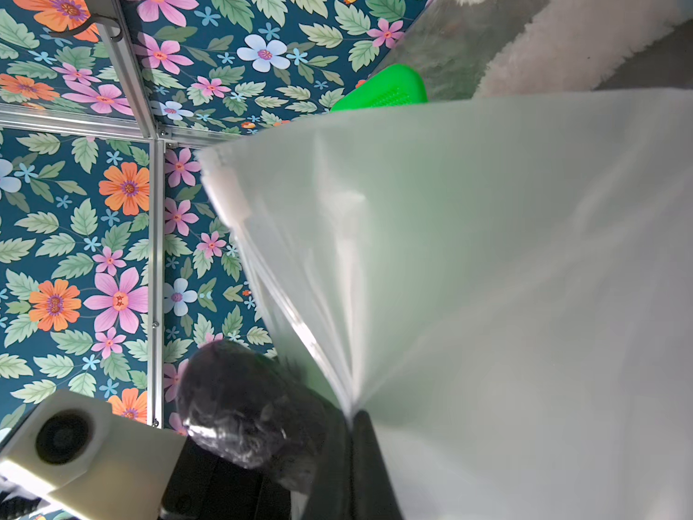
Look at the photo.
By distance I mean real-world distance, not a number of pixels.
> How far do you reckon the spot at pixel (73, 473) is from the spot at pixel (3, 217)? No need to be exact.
78 cm
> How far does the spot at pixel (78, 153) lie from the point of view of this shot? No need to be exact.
69 cm
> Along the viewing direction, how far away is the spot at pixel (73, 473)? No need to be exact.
14 cm
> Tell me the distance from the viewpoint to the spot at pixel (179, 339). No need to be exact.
79 cm
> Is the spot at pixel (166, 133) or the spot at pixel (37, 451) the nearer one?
the spot at pixel (37, 451)
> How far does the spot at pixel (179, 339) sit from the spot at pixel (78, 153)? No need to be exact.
46 cm
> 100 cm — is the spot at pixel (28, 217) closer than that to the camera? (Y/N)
Y
